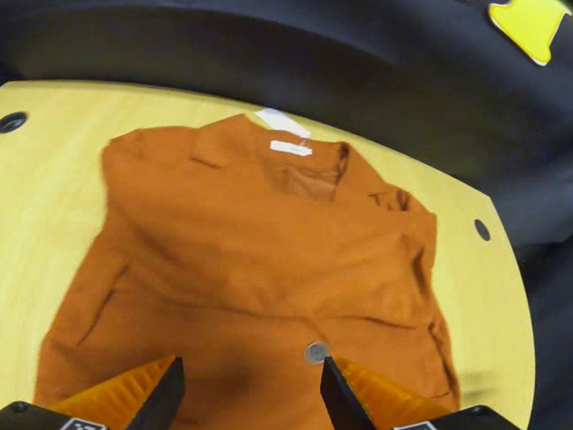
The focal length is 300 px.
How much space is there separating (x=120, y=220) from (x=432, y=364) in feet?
1.176

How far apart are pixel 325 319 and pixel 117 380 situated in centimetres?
17.8

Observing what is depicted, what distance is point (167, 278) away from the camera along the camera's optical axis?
216 millimetres

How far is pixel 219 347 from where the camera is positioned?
19.4cm

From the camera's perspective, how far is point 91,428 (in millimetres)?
48

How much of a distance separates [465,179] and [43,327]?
0.757 m

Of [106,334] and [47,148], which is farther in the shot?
[47,148]

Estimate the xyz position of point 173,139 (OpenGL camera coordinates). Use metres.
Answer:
(-0.128, 0.104, -0.309)

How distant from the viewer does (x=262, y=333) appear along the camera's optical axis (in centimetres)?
20.6

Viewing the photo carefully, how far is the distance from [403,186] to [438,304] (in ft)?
0.722

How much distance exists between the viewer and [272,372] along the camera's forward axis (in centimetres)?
19.0

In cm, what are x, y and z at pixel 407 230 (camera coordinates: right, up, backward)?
(16.5, -2.0, -37.1)

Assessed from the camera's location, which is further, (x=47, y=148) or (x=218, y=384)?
(x=47, y=148)

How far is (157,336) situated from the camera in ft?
0.612

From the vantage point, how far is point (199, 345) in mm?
191

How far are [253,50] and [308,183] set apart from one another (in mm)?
210

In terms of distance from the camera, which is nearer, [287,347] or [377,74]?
[287,347]

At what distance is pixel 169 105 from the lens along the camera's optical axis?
1.143ft

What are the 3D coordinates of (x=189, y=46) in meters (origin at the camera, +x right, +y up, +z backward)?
(-0.114, 0.251, -0.299)

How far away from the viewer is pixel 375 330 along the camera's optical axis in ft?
0.808

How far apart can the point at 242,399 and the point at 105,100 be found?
430 millimetres
